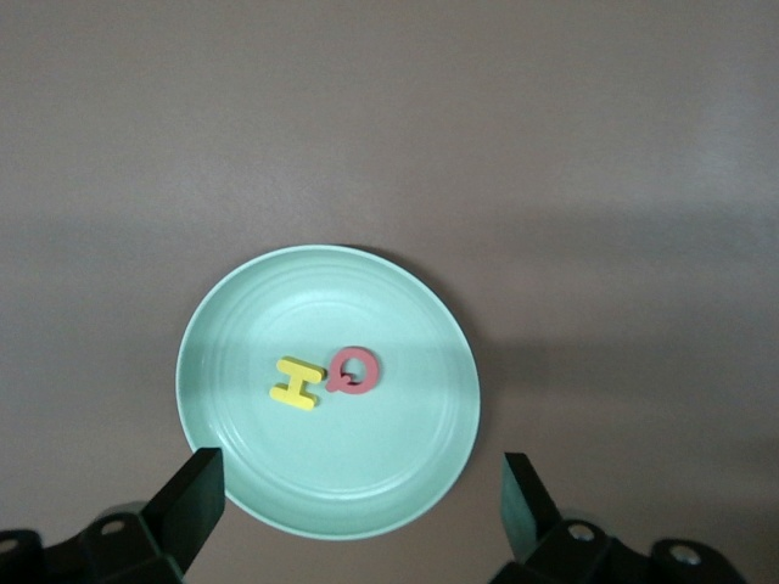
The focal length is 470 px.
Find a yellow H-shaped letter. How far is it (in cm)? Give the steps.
Pixel: (301, 371)
Opposite edges: (289, 404), (303, 361)
Size in the image = √((303 − 289)² + (404 − 361)²) = 45 px
Actual size ≈ 3.2 cm
Depth = focal length × actual size ÷ size in the image = 470 × 3.2 ÷ 45 = 33.4 cm
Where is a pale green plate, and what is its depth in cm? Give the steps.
Pixel: (353, 467)
Opposite edges: (177, 392), (478, 392)
Size in the image = 478 − 177 = 301 px
Actual size ≈ 19.8 cm
Depth = focal length × actual size ÷ size in the image = 470 × 19.8 ÷ 301 = 30.9 cm
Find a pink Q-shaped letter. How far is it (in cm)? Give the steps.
Pixel: (342, 382)
Opposite edges: (329, 367), (379, 373)
Size in the image = √((379 − 329)² + (373 − 367)²) = 50 px
Actual size ≈ 3.3 cm
Depth = focal length × actual size ÷ size in the image = 470 × 3.3 ÷ 50 = 31.0 cm
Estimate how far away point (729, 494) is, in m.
0.31
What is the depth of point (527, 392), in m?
0.32
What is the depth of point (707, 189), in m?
0.28
